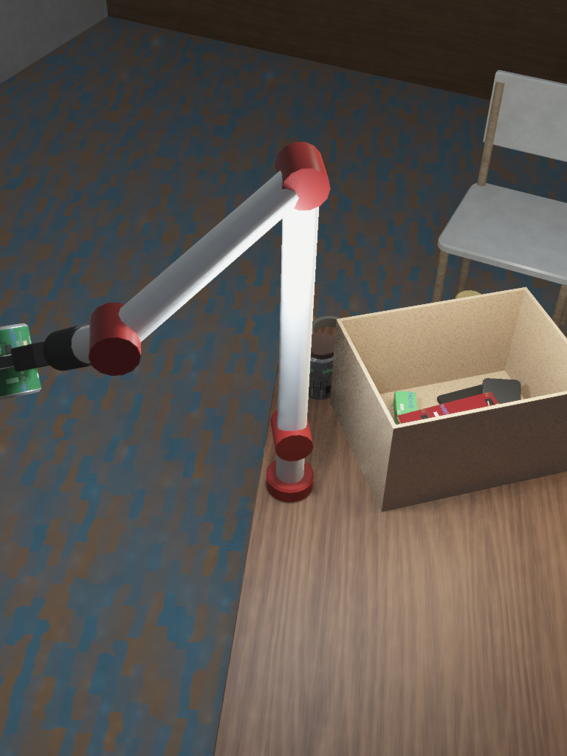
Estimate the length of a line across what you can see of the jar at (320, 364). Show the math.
Actual size ≈ 14.0 cm
Edge pixels: (318, 399), (323, 332)
Size in pixels = √((323 − 318)² + (399 − 332)²) = 67 px
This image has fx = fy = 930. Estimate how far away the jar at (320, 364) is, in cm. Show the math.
Depth = focal length × actual size / size in pixels = 930 × 14.0 / 67 = 194.3 cm
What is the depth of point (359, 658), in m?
1.492
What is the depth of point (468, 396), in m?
1.928
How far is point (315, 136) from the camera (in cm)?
429.2
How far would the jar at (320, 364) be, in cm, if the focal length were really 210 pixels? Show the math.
Depth = focal length × actual size / size in pixels = 210 × 14.0 / 67 = 43.9 cm
